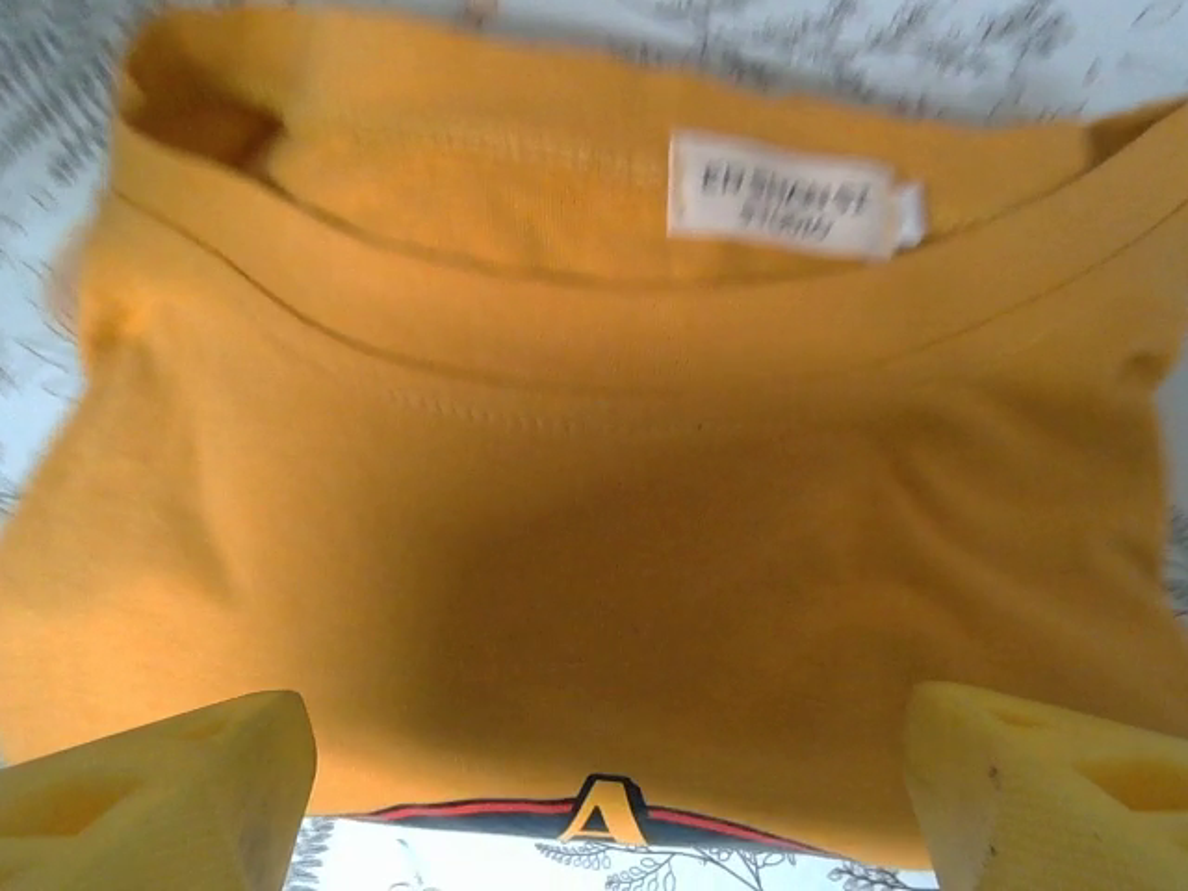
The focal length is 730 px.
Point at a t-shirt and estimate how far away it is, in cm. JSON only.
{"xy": [604, 511], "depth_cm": 12.5}
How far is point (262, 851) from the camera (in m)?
0.082
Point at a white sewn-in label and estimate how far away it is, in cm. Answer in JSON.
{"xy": [739, 190], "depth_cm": 11.7}
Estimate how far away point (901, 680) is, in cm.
12.4
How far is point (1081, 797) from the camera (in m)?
0.063
